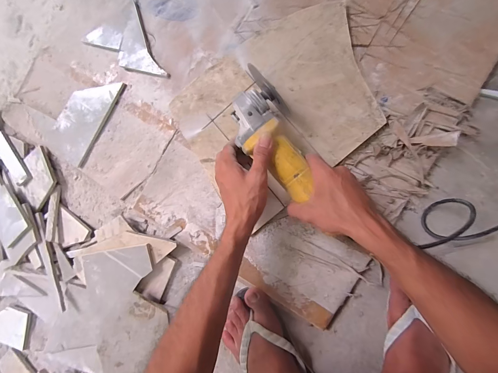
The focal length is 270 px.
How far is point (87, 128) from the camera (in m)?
0.516
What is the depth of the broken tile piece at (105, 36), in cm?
51.8
